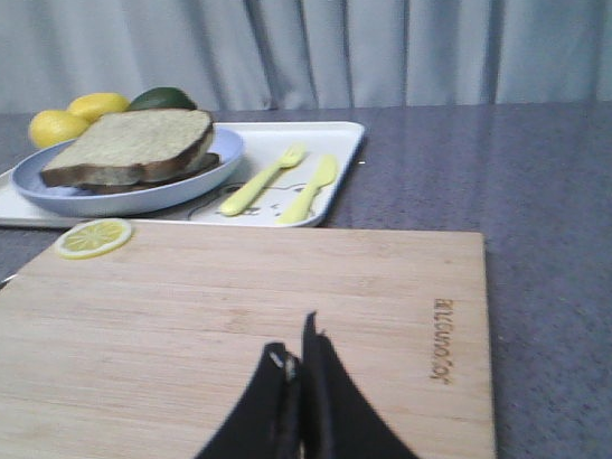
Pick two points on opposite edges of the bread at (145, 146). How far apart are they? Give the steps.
Physical span ~ 14.5 cm
Edges: (58, 154), (210, 141)
Span in pixels = sqrt((210 - 58)**2 + (154 - 141)**2) = 153 px
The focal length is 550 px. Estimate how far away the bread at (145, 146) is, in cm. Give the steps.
Depth = focal length * physical span / span in pixels = 550 * 14.5 / 153 = 52.1 cm
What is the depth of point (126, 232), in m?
0.437
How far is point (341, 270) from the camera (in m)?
0.362
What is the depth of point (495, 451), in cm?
23.1
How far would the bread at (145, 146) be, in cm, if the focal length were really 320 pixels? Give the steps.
Depth = focal length * physical span / span in pixels = 320 * 14.5 / 153 = 30.3 cm
